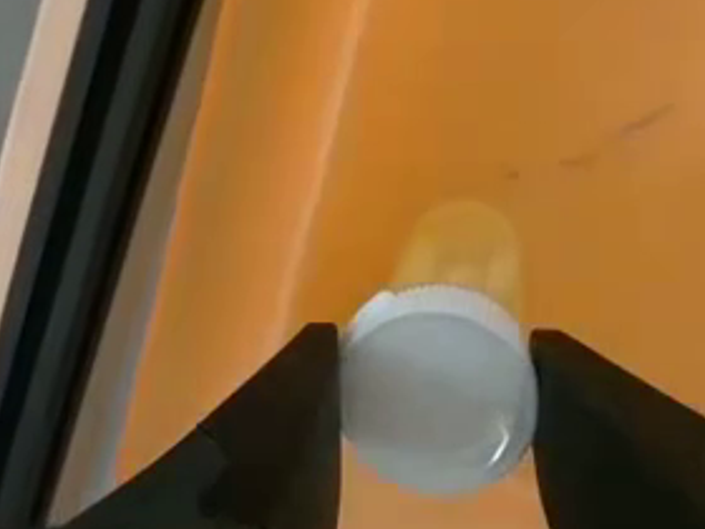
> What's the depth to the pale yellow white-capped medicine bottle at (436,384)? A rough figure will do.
11 cm
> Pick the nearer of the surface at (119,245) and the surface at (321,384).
the surface at (321,384)
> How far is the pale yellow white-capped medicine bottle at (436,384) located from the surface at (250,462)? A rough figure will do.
4 cm
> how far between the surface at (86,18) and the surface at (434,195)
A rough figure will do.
10 cm
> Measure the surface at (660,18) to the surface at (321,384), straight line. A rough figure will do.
14 cm
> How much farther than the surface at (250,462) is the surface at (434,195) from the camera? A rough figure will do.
14 cm
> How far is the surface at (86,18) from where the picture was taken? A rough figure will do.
20 cm
